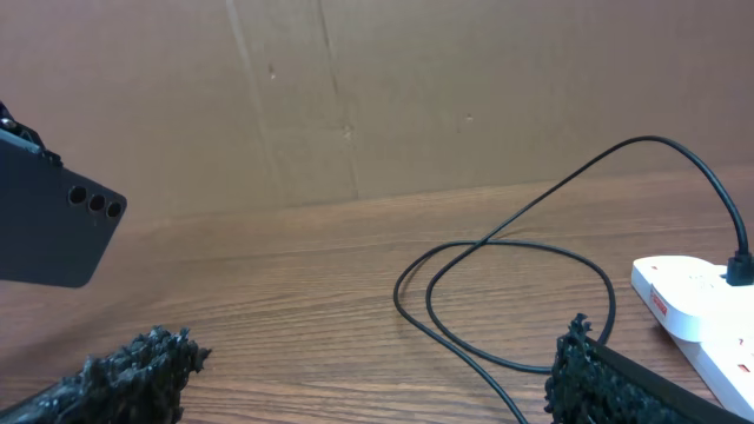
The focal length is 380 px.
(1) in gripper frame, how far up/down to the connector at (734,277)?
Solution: down by 7.5 cm
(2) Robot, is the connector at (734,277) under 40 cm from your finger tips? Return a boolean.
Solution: true
